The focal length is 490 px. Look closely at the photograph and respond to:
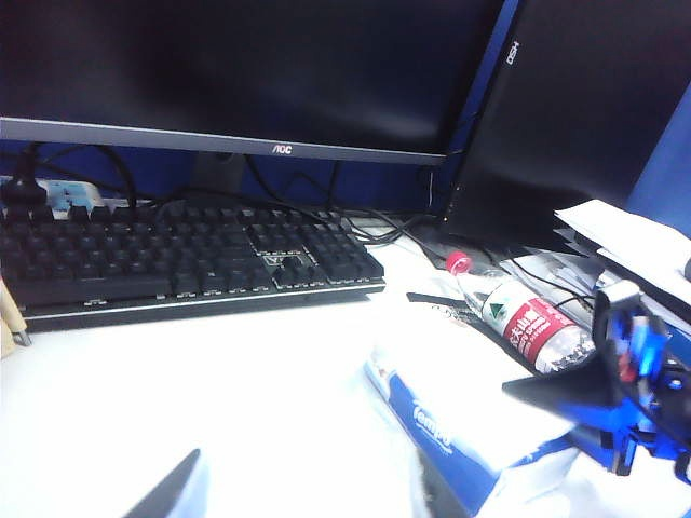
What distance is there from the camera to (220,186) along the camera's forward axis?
0.579 meters

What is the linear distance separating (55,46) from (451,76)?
0.461m

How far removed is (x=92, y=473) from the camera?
0.294 m

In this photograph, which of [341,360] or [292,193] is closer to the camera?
[341,360]

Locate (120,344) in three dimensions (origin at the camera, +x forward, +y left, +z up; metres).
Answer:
(0.394, 0.187, -0.068)

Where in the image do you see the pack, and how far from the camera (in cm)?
[454, 421], 34.6 cm

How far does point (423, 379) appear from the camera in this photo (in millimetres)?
381

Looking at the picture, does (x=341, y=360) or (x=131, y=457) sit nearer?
(x=131, y=457)

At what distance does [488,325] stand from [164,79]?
0.440 meters

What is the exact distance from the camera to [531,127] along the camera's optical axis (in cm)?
69.7

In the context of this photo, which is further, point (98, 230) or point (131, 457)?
point (98, 230)

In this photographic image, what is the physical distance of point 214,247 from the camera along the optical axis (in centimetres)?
48.7

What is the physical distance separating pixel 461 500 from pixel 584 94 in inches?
23.16

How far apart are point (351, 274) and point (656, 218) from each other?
57.3 centimetres

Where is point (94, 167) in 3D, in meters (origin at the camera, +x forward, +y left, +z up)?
(0.561, 0.296, 0.105)

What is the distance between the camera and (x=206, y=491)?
307 mm

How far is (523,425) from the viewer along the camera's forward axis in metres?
0.347

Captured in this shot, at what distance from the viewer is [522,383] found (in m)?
0.371
